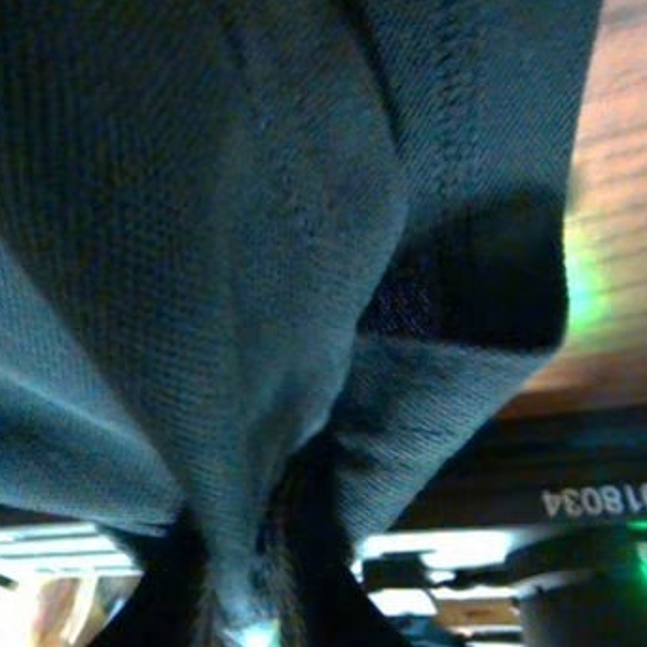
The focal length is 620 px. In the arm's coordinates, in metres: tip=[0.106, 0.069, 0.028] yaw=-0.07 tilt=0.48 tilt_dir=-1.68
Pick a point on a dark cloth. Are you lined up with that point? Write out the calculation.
Dark cloth: pixel (101, 222)
Spot straight below the gripper: (246, 300)
Offset right in the picture ≈ -0.015 m
Offset up in the picture ≈ 0.048 m
Picture right, in the arm's axes = (cos(yaw), sin(yaw)) = (cos(-0.07), sin(-0.07)) = (0.998, -0.070)
Picture up, in the arm's axes = (-sin(yaw), cos(yaw)) = (0.070, 0.998)
Move = offset right · picture right + offset up · picture up = -0.015 · (0.998, -0.070) + 0.048 · (0.070, 0.998) = (-0.012, 0.049) m
Target = tip + move = (0.106, 0.069) + (-0.012, 0.049) = (0.094, 0.118) m
Distance to move = √((-0.012)² + 0.049²) = 0.050 m
Lined up (within 0.02 m)? 0.050 ≥ 0.02, so no
